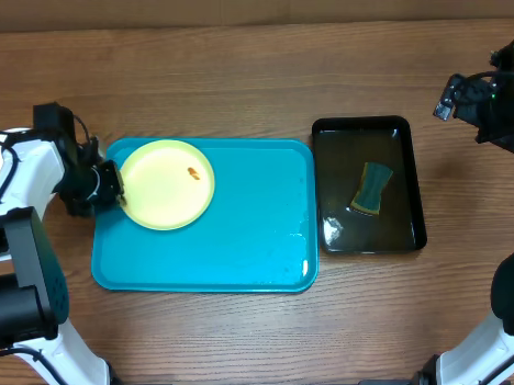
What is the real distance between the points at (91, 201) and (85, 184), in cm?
4.6
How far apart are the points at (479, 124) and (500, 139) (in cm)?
4.1
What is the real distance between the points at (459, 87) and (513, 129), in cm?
9.7
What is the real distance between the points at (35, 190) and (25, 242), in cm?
10.1
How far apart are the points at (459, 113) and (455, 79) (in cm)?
5.9
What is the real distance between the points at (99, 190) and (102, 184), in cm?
1.2
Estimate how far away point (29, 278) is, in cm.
48.4
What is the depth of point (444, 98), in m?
0.739
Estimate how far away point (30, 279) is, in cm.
48.4
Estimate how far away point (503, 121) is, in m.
0.676
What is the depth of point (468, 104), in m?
0.719
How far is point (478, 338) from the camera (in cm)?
59.4
